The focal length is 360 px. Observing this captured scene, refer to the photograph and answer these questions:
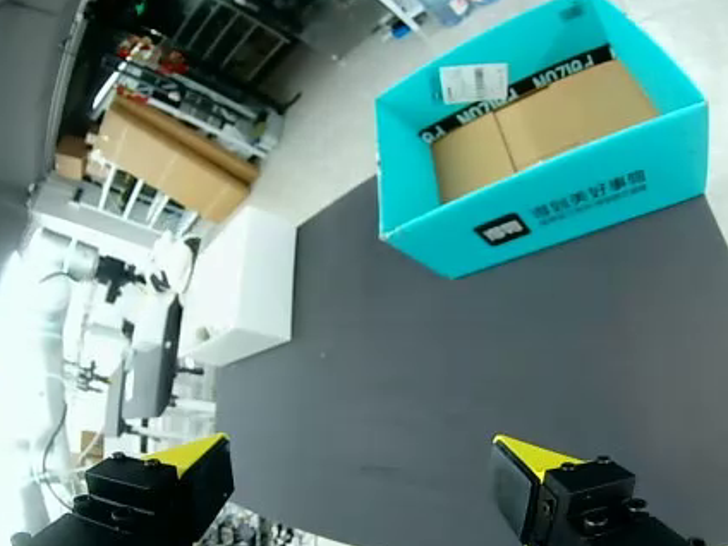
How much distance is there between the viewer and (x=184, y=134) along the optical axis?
3048mm

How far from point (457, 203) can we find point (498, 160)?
223mm

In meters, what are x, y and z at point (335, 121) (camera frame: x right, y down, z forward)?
(-0.219, -1.206, 2.698)

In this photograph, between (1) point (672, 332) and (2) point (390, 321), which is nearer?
(1) point (672, 332)

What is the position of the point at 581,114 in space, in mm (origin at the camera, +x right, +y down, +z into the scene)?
(324, -249, 441)

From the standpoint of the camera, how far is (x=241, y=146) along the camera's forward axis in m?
3.46

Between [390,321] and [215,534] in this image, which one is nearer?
[390,321]

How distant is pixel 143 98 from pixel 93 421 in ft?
11.90

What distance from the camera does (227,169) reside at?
11.227 feet

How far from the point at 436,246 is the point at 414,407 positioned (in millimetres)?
237

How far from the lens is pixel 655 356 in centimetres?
29.6

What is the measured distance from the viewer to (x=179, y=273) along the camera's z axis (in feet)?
2.39

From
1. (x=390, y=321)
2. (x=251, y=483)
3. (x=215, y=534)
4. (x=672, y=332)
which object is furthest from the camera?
(x=215, y=534)

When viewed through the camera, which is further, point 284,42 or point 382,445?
point 284,42

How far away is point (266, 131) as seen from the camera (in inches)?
132.86

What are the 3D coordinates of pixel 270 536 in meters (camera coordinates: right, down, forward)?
(-0.552, 1.517, 1.658)

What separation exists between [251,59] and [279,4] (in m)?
1.41

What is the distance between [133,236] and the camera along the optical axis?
4.48 m

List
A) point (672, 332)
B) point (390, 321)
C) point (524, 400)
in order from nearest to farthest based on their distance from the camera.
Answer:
point (672, 332) < point (524, 400) < point (390, 321)

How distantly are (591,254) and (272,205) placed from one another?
2.86 metres

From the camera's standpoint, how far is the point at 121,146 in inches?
113.79

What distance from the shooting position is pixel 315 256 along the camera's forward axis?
0.82 meters

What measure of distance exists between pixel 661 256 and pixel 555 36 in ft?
1.16
